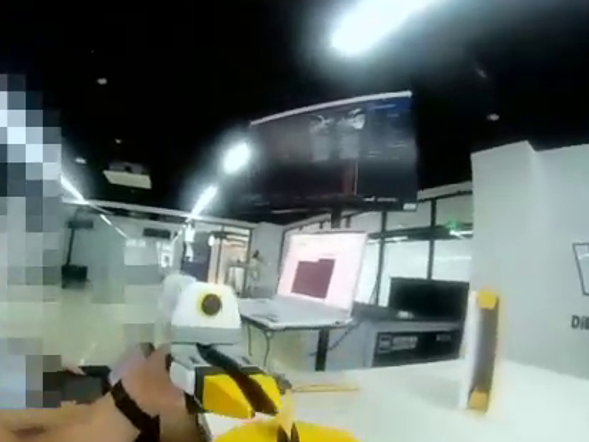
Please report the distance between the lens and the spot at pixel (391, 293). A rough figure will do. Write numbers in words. Four hundred one centimetres.
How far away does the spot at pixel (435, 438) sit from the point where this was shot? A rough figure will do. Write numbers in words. Thirty-three centimetres.
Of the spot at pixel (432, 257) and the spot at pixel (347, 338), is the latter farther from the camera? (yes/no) No.
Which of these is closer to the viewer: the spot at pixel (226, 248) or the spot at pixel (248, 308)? The spot at pixel (248, 308).
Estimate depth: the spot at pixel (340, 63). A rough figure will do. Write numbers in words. Two hundred twenty-two centimetres.
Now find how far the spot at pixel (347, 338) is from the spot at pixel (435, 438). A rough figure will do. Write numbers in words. Two hundred three centimetres.
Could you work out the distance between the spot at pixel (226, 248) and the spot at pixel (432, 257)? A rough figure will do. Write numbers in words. Three hundred thirty-one centimetres.
